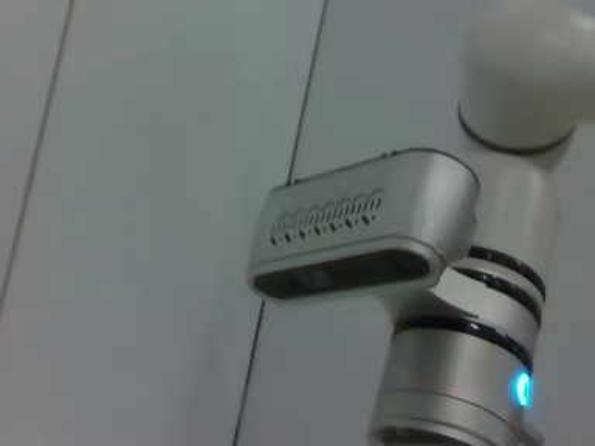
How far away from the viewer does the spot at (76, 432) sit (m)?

0.70 m

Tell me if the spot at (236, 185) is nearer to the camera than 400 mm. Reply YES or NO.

NO

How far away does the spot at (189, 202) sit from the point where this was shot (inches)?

31 in

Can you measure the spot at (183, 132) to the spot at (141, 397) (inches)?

9 in

